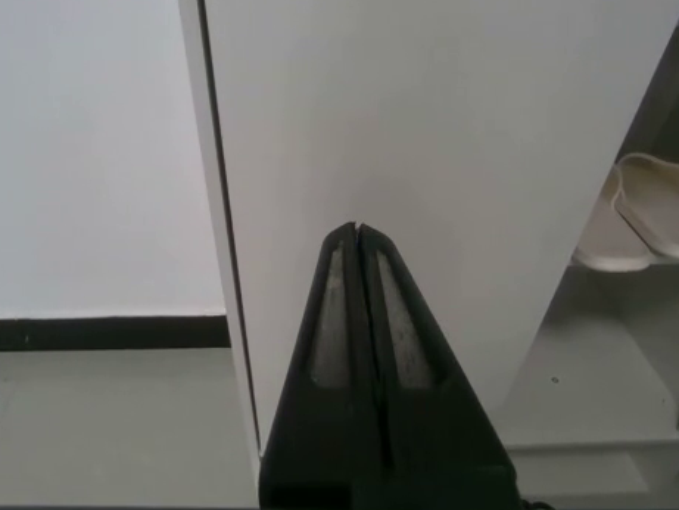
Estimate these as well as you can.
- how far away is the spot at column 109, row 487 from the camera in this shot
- 0.638m.
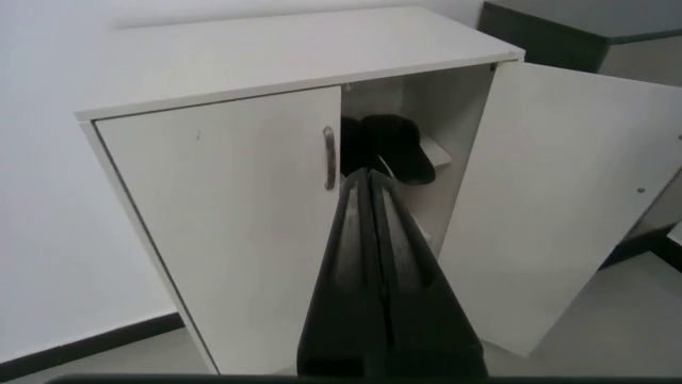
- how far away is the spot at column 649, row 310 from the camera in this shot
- 1.136m.
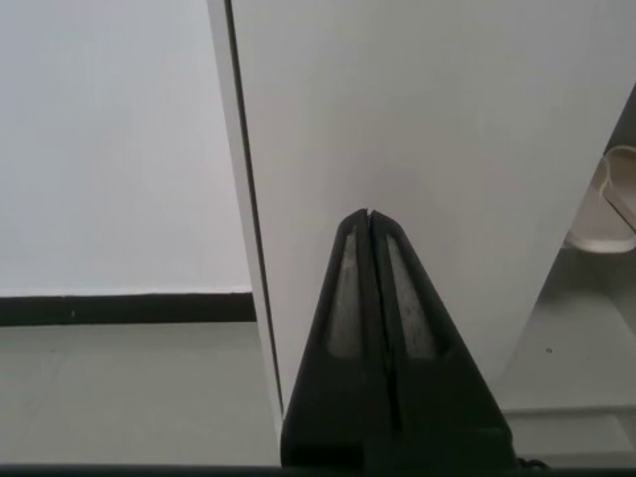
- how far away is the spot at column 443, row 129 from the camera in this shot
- 0.290m.
